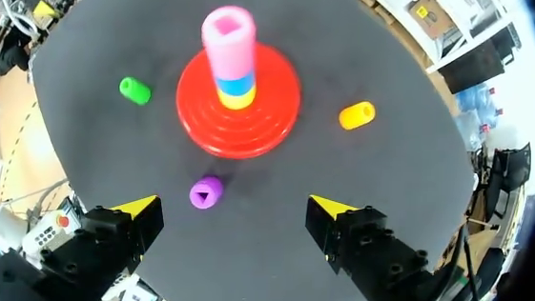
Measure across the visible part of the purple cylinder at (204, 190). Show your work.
True span ~ 3.1 cm
Opposite edges: (196, 182), (216, 202)
Span in pixels = sqrt((216 - 196)**2 + (202 - 182)**2) = 28 px
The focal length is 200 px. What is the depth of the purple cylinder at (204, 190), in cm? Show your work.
Depth = focal length * true span / span in pixels = 200 * 3.1 / 28 = 22.1 cm
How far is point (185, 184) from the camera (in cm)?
27.0
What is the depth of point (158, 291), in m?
0.243
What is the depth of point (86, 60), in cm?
30.9
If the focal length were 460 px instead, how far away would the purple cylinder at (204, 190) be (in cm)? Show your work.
Depth = focal length * true span / span in pixels = 460 * 3.1 / 28 = 50.9 cm
